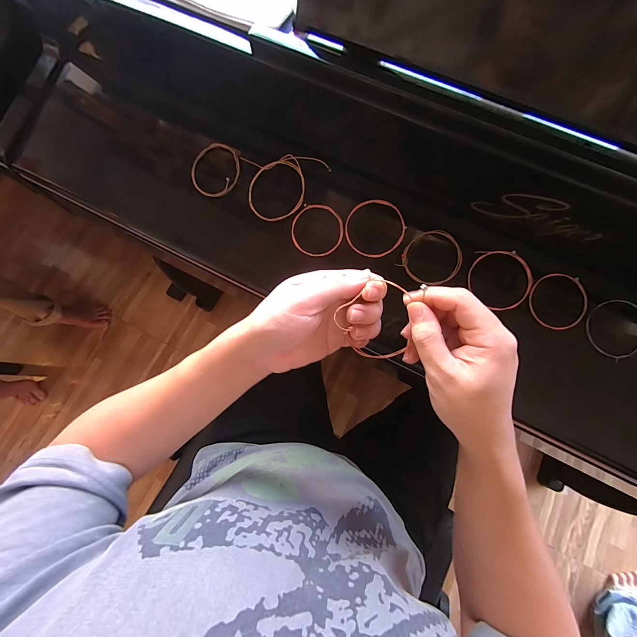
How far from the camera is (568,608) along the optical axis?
9.79 inches

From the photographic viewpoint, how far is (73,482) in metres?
0.24

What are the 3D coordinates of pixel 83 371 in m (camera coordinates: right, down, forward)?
(-0.913, 0.206, 1.159)

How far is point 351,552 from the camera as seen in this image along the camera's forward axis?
0.893 feet

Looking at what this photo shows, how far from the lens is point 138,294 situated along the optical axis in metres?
1.18

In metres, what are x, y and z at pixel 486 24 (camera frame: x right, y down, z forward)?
(0.992, -1.735, 1.764)

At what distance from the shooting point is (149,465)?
0.29 m

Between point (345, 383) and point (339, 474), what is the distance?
2.263 ft

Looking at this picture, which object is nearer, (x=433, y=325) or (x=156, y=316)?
(x=433, y=325)

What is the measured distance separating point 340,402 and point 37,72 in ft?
3.39

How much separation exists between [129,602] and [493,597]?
0.28 m

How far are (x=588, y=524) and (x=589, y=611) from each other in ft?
0.75

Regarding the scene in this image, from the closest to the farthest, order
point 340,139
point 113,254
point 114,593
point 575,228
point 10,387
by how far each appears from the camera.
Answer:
point 114,593 → point 575,228 → point 340,139 → point 10,387 → point 113,254

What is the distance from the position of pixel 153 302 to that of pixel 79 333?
0.972ft

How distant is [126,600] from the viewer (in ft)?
0.52

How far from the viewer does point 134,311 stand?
3.837ft

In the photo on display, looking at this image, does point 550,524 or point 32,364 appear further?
point 32,364

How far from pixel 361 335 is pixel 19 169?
55.7 cm

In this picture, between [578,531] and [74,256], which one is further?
[74,256]

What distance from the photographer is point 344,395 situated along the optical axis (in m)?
1.07

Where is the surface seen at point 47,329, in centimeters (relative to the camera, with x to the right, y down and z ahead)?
(-106.1, 4.2, 116.7)

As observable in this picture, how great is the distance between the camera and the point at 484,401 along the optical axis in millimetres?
203

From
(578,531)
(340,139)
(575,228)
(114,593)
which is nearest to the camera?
(114,593)
